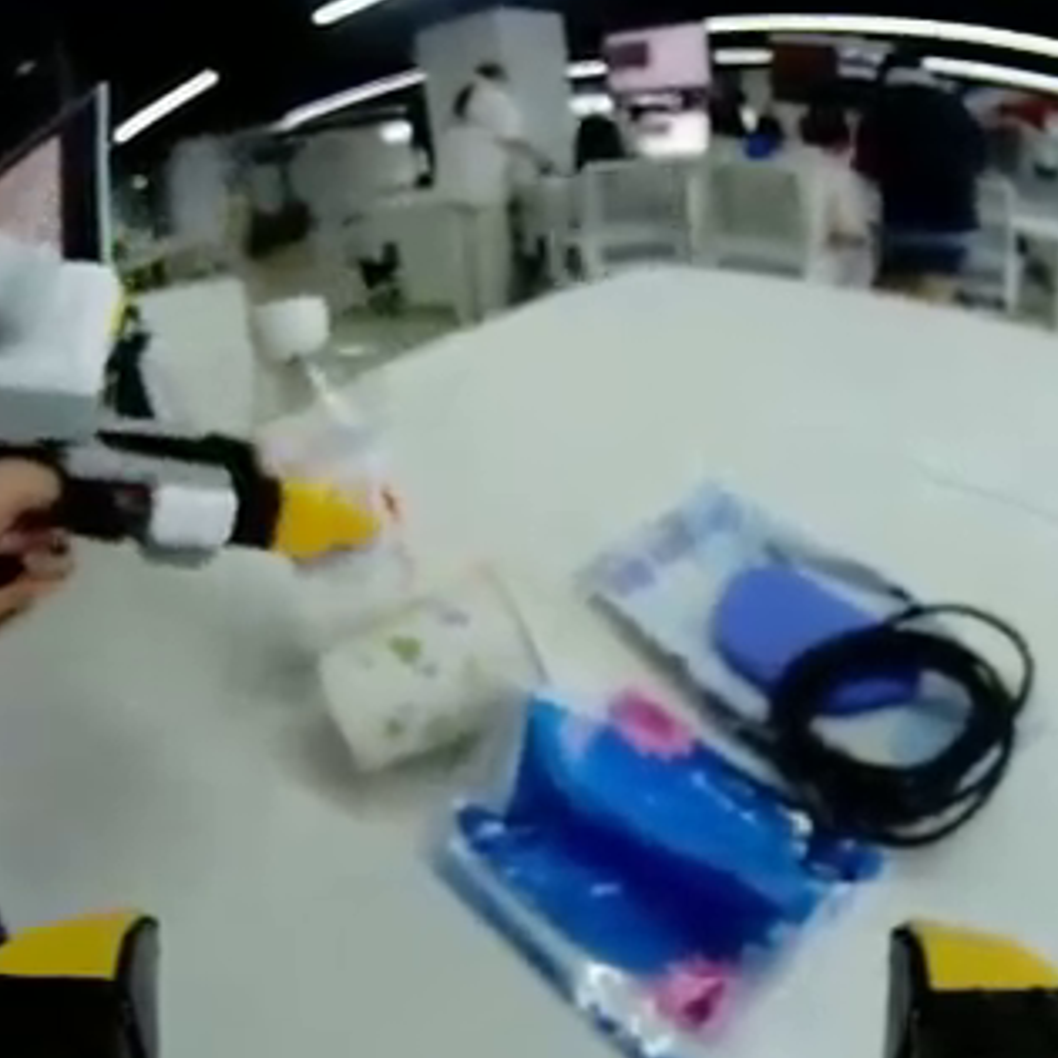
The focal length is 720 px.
Prompt: Sweeping your gaze from the left side of the picture, which of the paper cup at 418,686 or the blue packet at 643,871 would you notice earlier? Answer in JSON.
Response: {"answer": "the paper cup"}

Prompt: In a mirrored, selfie-style preview of this shot, which way from the blue packet at 643,871 is the paper cup: right or left? Answer in JSON.
Response: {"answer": "right"}

